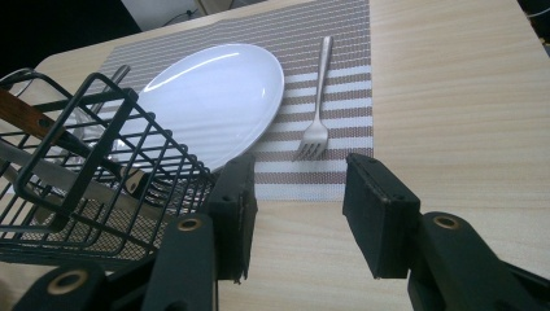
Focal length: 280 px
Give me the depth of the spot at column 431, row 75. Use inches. 10.1 inches.
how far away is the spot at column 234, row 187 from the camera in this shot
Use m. 0.082 metres.
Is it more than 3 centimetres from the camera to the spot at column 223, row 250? Yep.
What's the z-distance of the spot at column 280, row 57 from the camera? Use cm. 34.0 centimetres.
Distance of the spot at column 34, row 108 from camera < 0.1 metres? Nope.
